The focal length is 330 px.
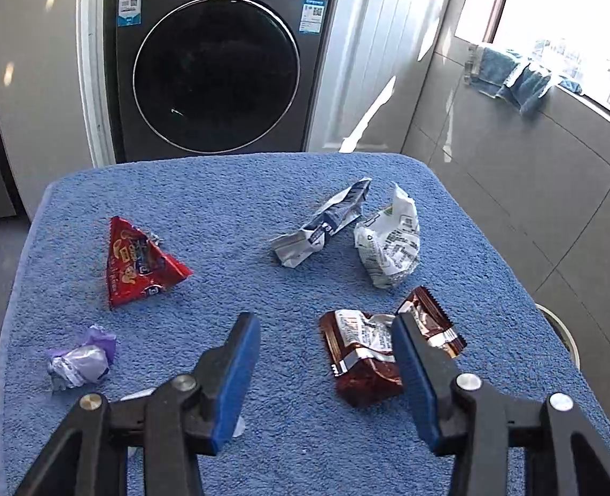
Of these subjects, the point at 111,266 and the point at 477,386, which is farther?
the point at 111,266

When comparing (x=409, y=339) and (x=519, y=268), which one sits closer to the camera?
(x=409, y=339)

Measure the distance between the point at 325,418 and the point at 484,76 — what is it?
975 mm

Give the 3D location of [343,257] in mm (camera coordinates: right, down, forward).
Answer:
(41, 10, 350)

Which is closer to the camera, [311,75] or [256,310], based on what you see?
[256,310]

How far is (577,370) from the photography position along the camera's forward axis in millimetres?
263

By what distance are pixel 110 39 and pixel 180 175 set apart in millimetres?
649

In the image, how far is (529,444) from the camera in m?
0.060

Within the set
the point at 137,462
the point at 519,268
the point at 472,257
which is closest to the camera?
the point at 137,462

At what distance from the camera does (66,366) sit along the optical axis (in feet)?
0.604

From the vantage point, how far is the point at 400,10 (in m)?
0.815

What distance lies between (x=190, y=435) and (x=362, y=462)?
19.1 cm

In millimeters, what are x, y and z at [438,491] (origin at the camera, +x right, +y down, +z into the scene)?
(97, 188, 184)

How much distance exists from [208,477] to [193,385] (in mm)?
164

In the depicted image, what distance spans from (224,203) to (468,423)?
14.10 inches

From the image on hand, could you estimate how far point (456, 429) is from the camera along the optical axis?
64mm

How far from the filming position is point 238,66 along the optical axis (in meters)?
0.801

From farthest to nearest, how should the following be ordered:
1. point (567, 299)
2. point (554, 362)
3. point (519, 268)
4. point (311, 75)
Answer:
point (311, 75), point (519, 268), point (567, 299), point (554, 362)

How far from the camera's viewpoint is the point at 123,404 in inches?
2.88

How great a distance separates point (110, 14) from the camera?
1.952 ft

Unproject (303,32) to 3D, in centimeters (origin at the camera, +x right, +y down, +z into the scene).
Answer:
(-1.3, -61.0, 78.9)

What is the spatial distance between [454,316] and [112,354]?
0.319 meters

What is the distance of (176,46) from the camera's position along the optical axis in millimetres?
706
